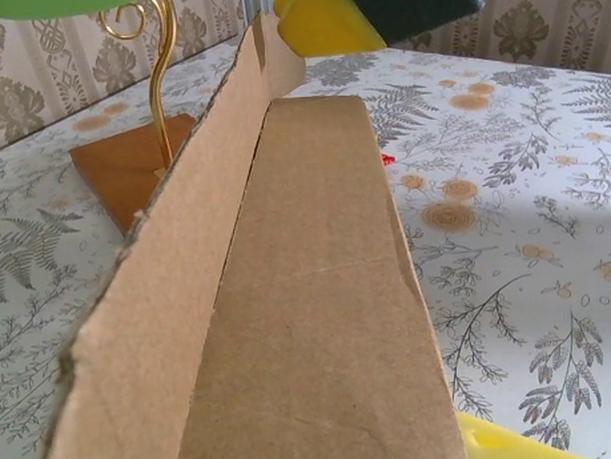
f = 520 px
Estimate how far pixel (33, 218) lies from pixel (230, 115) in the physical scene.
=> roughly 364 millimeters
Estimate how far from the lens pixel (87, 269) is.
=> It's about 368 millimeters away.
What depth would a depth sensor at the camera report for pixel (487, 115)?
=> 523 millimeters from the camera.
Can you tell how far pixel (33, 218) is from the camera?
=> 427 millimeters from the camera.
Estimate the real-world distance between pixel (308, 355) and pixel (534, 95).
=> 557 millimeters
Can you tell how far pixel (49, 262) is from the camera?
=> Estimated at 376 millimeters.
